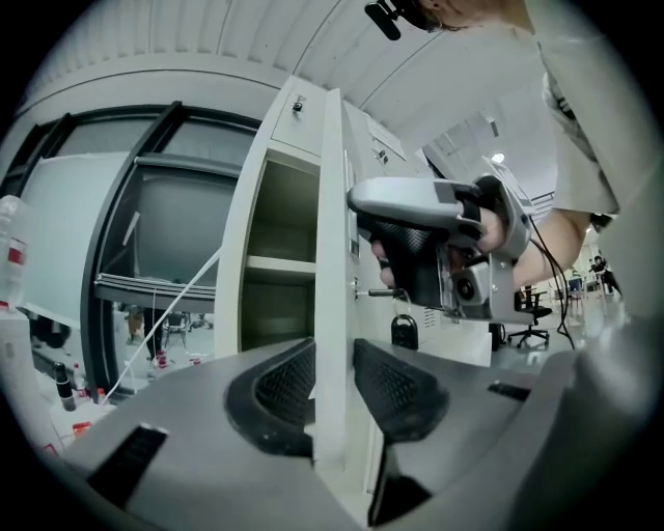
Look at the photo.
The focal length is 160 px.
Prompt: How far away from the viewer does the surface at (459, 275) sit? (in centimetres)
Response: about 10.6 cm

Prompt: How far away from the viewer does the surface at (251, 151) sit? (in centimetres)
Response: about 23.2 cm

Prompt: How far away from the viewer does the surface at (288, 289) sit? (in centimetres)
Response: about 59.1 cm

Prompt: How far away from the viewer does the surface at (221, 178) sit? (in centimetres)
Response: about 85.2 cm

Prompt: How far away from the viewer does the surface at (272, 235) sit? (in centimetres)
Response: about 59.7 cm

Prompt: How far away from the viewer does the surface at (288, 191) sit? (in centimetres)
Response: about 39.3 cm

